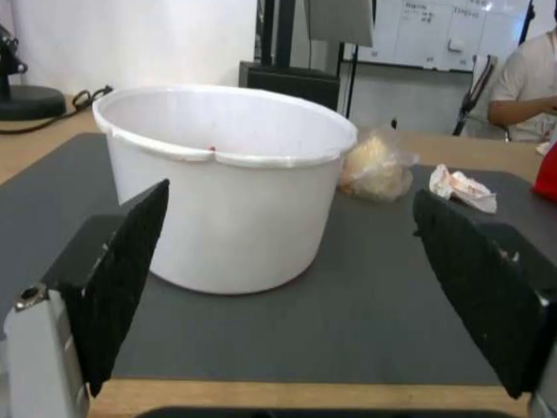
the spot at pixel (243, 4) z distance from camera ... 0.740 meters
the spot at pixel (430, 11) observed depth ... 2.717 meters
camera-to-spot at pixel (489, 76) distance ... 2.015 meters
